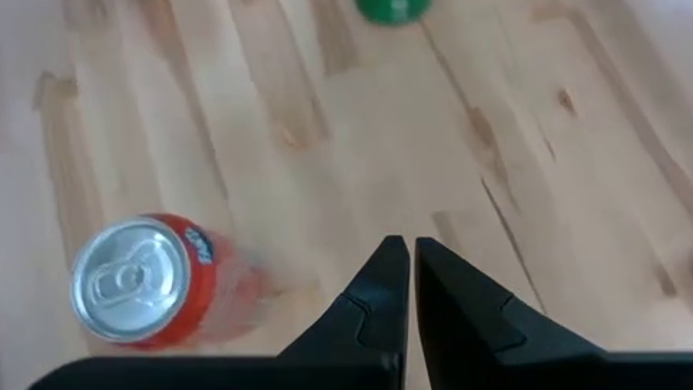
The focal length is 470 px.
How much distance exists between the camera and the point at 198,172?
354 millimetres

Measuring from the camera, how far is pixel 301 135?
35.2 cm

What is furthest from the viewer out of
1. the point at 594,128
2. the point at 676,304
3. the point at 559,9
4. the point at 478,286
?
the point at 559,9

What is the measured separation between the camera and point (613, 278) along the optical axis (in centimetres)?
30.2

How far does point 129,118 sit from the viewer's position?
0.37 m

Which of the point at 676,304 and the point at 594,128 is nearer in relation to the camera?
the point at 676,304

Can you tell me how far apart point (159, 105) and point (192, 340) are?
0.21 metres

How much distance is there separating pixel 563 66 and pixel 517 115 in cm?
5.5

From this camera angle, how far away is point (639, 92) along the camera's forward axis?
1.088ft

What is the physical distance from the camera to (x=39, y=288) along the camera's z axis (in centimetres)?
34.4

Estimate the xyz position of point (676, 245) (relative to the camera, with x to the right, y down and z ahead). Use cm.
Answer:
(22.5, 3.5, 30.2)

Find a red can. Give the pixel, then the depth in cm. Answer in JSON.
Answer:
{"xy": [136, 283], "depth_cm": 21.1}

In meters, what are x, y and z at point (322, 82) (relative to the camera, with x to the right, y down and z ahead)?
(-0.018, -0.088, 0.362)

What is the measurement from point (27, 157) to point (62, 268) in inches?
3.81

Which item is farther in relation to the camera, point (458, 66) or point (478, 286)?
point (458, 66)

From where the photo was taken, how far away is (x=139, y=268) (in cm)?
21.3

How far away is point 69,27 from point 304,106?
21.9 cm

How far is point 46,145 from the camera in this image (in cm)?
37.4
